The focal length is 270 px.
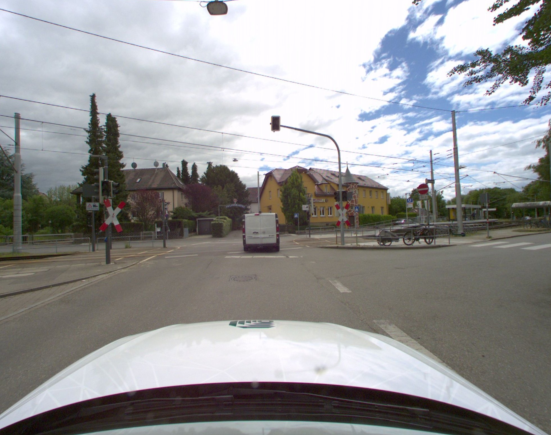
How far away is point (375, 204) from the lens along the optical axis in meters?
58.8

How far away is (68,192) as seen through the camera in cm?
4722

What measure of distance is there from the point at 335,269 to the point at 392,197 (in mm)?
66686

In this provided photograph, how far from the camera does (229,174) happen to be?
53054 millimetres

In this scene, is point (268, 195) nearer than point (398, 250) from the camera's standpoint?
No

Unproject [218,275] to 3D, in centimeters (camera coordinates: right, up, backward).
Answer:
(-165, -163, -760)

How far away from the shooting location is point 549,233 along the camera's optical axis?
2433cm

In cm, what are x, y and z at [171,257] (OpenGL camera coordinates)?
(-472, -176, -1182)

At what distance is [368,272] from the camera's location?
26.5ft

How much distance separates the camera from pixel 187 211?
35.2 metres

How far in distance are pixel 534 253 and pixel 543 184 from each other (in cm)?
3918

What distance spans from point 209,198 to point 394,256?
1408 inches

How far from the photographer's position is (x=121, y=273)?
8.30m

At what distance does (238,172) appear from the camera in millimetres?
56500

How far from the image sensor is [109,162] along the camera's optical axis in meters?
28.1

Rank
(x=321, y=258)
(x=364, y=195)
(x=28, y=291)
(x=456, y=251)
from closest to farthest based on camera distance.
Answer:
(x=28, y=291), (x=321, y=258), (x=456, y=251), (x=364, y=195)

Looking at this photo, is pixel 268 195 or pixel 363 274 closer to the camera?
pixel 363 274

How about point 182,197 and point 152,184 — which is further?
point 182,197

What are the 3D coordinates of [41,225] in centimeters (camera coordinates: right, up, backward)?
(-3514, -113, -3733)

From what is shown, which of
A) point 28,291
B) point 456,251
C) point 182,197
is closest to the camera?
point 28,291

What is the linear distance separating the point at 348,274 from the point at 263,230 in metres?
5.90

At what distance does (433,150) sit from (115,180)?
4442 centimetres

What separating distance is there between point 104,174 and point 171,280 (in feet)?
84.6
